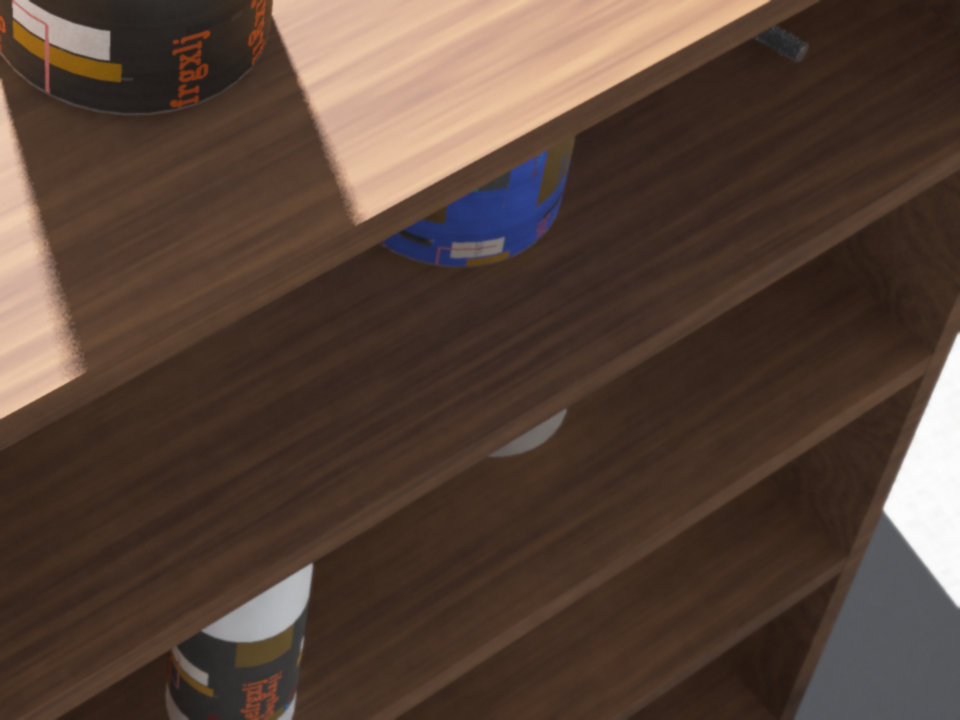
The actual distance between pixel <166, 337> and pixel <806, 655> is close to 63.6cm.
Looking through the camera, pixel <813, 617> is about 122.1cm away.
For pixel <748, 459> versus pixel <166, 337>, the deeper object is pixel <748, 459>.
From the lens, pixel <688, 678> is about 129.9cm away.
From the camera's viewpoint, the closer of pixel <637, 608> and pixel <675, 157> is pixel <675, 157>.
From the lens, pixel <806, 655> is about 124.1cm away.
